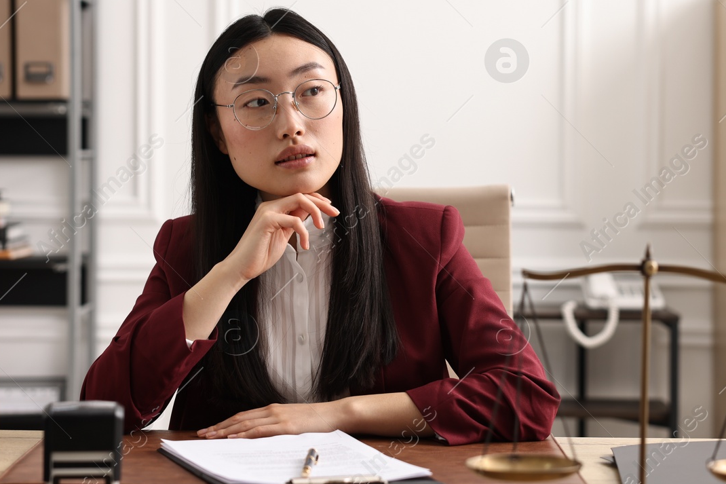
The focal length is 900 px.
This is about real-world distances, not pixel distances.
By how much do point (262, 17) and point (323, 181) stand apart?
0.31 meters

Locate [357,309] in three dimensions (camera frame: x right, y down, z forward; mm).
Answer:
(-8, 109, 1454)

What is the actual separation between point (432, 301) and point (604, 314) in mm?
1404

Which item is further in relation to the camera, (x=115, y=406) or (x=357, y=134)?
(x=357, y=134)

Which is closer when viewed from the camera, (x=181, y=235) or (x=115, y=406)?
(x=115, y=406)

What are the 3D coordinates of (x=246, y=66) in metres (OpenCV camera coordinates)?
(-0.18, -0.28, 1.40)

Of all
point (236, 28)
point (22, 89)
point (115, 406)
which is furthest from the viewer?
point (22, 89)

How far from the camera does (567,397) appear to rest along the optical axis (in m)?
2.93

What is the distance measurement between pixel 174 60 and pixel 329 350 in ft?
6.13

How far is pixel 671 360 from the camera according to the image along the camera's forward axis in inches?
107

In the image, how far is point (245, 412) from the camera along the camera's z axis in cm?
125

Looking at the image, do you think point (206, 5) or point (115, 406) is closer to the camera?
point (115, 406)

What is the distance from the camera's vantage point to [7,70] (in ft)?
9.36

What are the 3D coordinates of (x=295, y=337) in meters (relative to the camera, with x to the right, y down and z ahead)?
(-0.11, 0.16, 1.51)

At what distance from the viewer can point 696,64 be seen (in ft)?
9.58

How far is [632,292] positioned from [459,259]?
1412 millimetres

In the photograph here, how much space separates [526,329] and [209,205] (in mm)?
1520

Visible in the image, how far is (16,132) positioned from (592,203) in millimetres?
1957

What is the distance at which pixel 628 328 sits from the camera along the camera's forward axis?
9.71 ft

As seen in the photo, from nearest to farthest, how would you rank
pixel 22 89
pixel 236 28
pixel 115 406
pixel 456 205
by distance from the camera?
pixel 115 406
pixel 236 28
pixel 456 205
pixel 22 89

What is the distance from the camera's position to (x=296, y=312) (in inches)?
59.9

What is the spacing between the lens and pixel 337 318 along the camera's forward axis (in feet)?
4.80

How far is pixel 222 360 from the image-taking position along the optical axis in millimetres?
1435
